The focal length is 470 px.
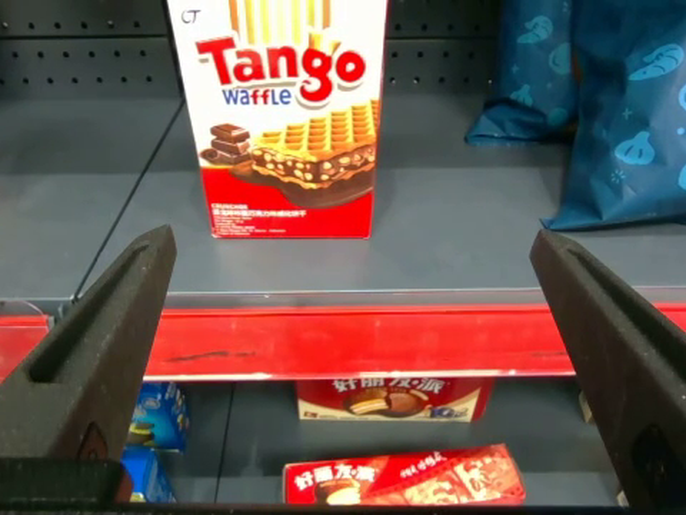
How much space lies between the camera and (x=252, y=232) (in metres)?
0.30

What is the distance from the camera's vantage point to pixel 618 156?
286 millimetres

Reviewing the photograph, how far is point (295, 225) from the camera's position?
0.30 metres

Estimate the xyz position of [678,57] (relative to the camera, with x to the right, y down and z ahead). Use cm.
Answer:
(18.8, -11.2, 26.7)

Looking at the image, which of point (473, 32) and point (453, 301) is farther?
point (473, 32)

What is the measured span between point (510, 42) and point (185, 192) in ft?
0.96

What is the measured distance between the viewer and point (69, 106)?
0.46 m

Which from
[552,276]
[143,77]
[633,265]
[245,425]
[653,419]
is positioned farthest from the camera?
[245,425]

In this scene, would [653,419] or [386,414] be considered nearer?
[653,419]

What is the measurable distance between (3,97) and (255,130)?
38.8 cm

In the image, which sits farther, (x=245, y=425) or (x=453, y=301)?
(x=245, y=425)

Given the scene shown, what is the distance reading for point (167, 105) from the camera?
465mm

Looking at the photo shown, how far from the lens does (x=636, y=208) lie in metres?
0.29

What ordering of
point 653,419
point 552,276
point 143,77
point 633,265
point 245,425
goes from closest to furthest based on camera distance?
point 653,419 < point 552,276 < point 633,265 < point 143,77 < point 245,425

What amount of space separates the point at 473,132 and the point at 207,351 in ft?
0.96

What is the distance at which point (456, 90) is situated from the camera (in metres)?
0.51

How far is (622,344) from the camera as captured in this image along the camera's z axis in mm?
89

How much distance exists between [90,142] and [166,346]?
243mm

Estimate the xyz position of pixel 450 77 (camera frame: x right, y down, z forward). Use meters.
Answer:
(0.114, -0.190, 0.496)

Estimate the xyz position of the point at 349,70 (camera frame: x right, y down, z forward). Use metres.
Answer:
(0.003, -0.099, 0.248)

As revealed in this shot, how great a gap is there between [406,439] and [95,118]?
54.4cm

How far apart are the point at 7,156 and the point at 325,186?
28.7 centimetres

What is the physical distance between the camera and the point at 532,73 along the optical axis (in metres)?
0.38
